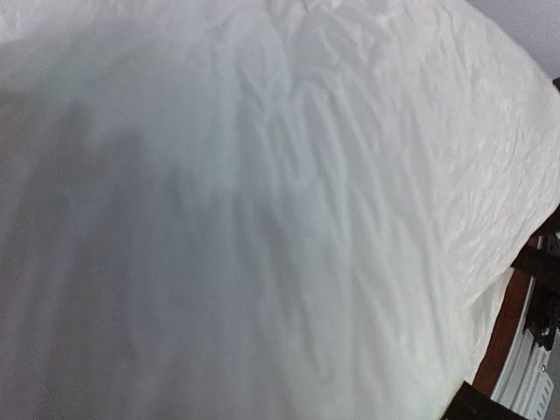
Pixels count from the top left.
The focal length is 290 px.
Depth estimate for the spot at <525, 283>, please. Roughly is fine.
approximately 28 cm
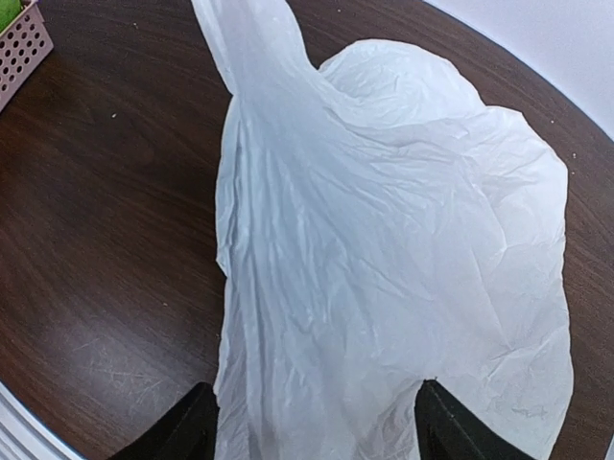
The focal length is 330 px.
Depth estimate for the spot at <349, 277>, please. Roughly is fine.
approximately 26 cm
